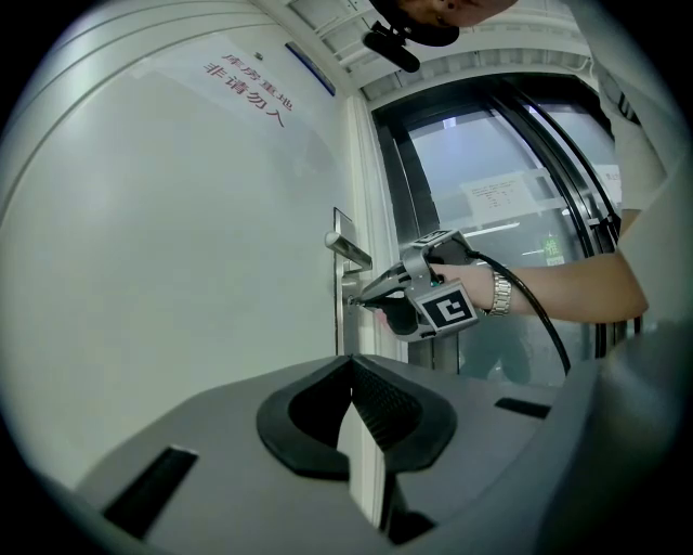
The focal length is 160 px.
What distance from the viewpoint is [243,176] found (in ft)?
0.551

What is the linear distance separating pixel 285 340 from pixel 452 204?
858 mm

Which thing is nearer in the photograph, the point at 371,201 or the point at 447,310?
the point at 447,310

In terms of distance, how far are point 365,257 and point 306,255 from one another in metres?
0.094

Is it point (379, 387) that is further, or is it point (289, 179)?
point (289, 179)

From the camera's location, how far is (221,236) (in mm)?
144

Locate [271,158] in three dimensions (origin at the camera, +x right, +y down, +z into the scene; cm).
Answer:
(-11.6, -18.2, 20.7)

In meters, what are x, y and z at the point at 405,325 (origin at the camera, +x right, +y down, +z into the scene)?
(0.083, 0.069, 0.219)

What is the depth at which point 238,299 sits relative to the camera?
0.153m

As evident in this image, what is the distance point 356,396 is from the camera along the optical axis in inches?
3.69

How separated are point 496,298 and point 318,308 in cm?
24.1

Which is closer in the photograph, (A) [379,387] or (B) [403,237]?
(A) [379,387]

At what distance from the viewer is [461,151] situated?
2.156 feet

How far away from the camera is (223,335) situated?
5.21 inches

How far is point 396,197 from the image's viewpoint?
29.21 inches

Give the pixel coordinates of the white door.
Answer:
(164, 270)

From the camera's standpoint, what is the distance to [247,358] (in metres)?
0.147

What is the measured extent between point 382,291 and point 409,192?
75.6 cm
